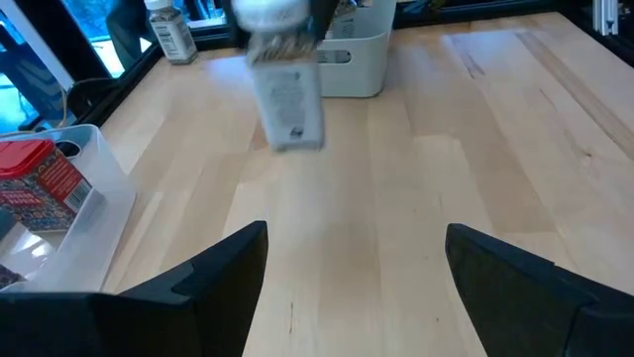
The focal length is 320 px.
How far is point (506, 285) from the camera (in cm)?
7.4
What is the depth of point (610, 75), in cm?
38.4
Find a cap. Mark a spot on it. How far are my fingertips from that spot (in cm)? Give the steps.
Where the fingertips would meet: at (349, 238), depth ≈ 11.0 cm
Cap: at (263, 15), depth ≈ 16.6 cm
Ahead = object depth - fingertip depth = 16.6 - 11.0 = 5.6 cm
Right of the fingertips ≈ -4.0 cm
Down from the fingertips ≈ -10.6 cm
Straight-line distance = sqrt(ahead^2 + right^2 + down^2) = sqrt(5.6^2 + (-4.0)^2 + (-10.6)^2) = 12.6 cm
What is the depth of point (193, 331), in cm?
5.9
